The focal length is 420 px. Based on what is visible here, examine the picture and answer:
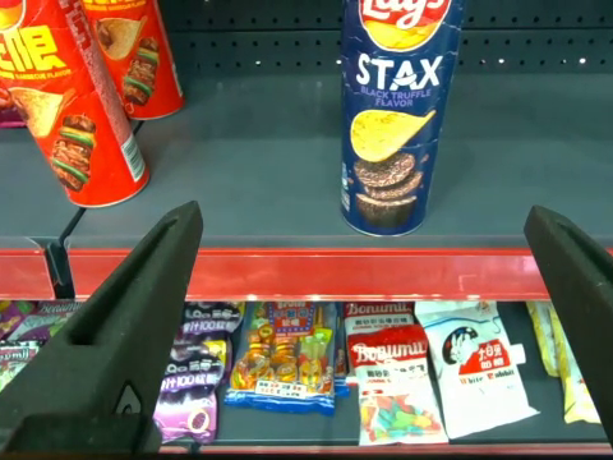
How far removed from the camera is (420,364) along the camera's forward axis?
2.027 ft

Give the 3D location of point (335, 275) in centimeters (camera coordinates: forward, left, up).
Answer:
(29.2, -2.0, -3.2)

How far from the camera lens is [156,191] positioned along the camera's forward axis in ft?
1.171

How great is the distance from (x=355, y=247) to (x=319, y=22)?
0.307 meters

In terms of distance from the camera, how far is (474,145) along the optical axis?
1.262 feet

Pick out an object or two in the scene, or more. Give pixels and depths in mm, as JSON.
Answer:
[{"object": "red can", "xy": [60, 104], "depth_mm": 292}, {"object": "blue can", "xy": [391, 115], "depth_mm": 233}]

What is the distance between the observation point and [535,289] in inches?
10.94

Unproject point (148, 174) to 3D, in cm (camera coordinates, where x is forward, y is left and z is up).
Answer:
(36.8, 13.4, 4.7)

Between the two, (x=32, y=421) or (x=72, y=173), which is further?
(x=72, y=173)

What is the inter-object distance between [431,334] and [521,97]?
368 millimetres

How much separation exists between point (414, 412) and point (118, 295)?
58.9 centimetres

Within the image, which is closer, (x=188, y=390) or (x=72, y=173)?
(x=72, y=173)

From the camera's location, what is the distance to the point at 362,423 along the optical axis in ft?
1.940

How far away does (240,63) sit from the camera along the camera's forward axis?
511 millimetres

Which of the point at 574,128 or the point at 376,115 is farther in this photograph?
the point at 574,128

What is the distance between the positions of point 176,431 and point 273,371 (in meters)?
0.156

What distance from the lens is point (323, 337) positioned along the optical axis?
0.668m

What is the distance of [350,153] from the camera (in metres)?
0.267
